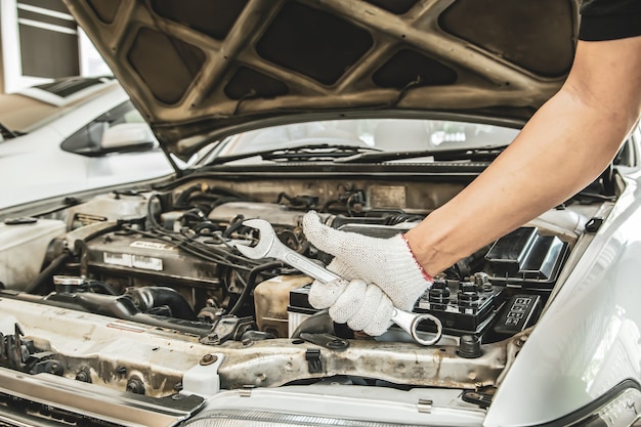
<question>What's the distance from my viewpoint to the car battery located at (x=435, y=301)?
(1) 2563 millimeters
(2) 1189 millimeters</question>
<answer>(2) 1189 millimeters</answer>
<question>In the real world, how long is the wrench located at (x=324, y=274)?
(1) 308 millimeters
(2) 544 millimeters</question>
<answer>(1) 308 millimeters</answer>
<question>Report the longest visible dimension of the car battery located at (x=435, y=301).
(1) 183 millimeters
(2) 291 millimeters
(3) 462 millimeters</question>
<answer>(2) 291 millimeters</answer>
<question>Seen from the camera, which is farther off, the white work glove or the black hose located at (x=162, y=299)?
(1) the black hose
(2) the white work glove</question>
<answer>(1) the black hose</answer>
